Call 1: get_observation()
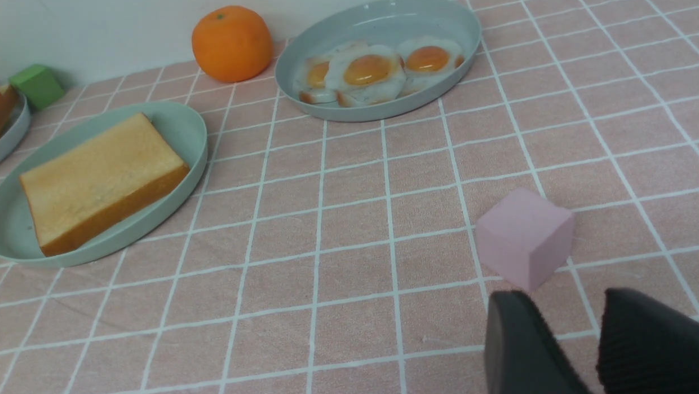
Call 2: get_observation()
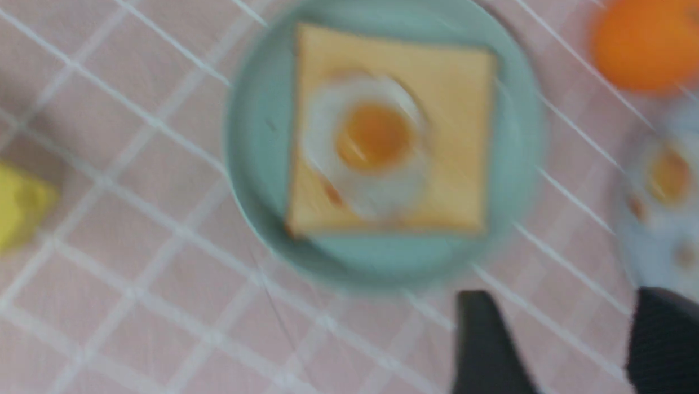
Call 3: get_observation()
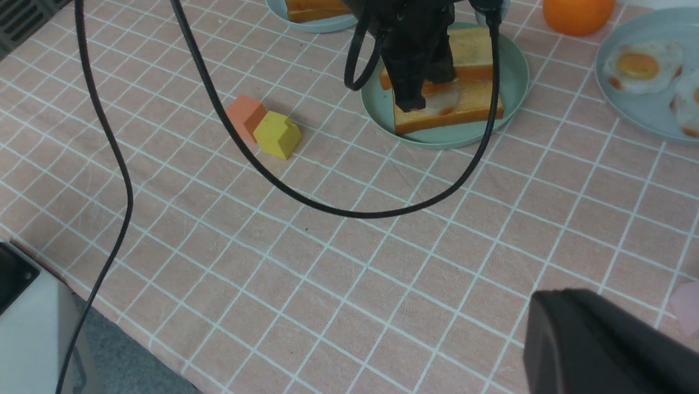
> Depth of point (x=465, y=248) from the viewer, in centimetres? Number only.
48.3
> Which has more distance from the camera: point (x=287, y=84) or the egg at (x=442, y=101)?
point (x=287, y=84)
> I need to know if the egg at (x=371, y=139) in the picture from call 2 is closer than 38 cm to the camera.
Yes
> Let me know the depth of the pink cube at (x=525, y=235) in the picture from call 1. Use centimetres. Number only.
25.5
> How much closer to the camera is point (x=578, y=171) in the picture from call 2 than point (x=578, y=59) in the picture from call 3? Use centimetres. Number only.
23.0
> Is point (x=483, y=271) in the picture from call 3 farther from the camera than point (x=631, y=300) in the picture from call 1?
Yes
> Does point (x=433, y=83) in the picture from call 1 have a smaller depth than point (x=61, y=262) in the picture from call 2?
No
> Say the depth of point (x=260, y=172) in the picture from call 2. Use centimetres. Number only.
29.3
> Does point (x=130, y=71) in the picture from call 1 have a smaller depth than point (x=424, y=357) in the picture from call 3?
No
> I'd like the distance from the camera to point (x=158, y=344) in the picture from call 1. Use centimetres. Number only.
30.7
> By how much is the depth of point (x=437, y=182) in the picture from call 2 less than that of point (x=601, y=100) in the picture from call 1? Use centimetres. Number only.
9.0
